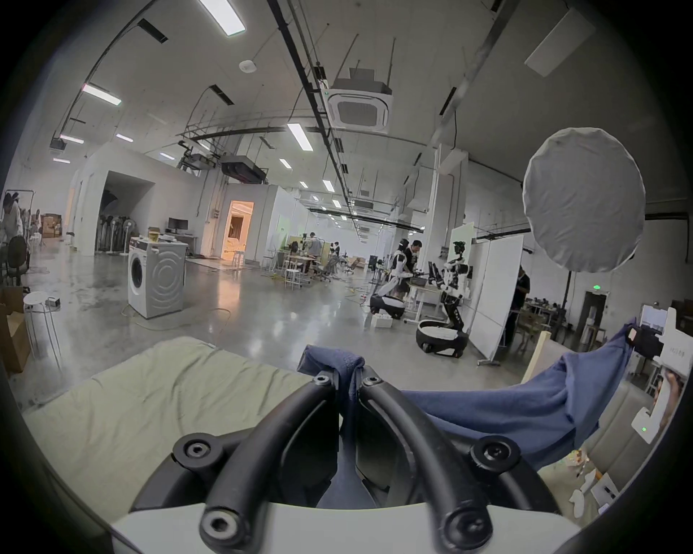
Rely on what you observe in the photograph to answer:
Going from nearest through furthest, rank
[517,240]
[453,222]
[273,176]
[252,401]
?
[252,401] → [517,240] → [453,222] → [273,176]

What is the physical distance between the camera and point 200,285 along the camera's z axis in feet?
11.034

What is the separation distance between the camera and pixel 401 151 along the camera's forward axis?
19.642ft

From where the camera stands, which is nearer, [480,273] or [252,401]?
[252,401]

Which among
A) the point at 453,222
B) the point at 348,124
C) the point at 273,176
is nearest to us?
the point at 348,124

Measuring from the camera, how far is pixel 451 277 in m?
2.414

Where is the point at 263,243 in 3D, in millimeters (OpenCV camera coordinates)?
(-2797, -1148, 6463)

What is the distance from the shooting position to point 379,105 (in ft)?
7.269

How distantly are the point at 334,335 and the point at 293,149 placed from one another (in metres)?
6.719

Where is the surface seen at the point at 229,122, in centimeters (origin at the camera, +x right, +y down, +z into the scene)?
(-398.5, -525.2, 487.7)

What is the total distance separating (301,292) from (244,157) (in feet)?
14.995

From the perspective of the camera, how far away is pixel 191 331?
170.5cm

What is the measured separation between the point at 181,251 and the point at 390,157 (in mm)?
7045

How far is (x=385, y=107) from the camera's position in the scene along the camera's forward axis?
2249 millimetres

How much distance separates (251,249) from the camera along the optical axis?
650.1 centimetres

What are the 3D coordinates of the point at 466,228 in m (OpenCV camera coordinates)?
(2.338, -0.958, 3.505)

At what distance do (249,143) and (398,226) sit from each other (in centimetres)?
601.6

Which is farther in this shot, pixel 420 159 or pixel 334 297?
pixel 420 159

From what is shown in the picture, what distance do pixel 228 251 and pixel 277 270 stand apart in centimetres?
208.0

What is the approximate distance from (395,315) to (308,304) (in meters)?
1.657

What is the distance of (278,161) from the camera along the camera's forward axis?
6.769 m

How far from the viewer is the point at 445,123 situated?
3.261 meters

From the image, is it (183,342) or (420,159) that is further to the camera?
(420,159)
